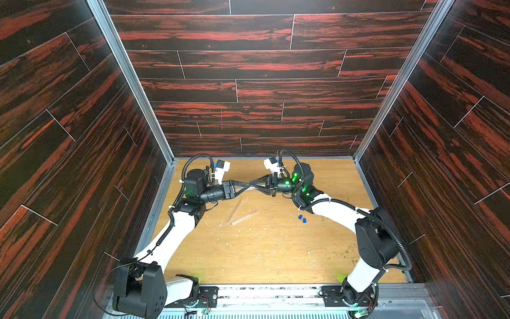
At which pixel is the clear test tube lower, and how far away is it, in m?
(254, 213), 0.978 m
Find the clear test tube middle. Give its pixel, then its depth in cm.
(239, 203), 101.0 cm
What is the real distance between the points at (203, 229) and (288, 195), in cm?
46.1
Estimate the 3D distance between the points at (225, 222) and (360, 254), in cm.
60.5
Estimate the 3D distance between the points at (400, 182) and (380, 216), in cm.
52.0
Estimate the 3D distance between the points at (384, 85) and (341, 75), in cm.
22.6
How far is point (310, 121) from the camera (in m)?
1.032
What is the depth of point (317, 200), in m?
0.628
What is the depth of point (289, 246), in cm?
87.8
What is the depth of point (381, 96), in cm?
94.0
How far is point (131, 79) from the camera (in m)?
0.850
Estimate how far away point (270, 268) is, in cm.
81.8
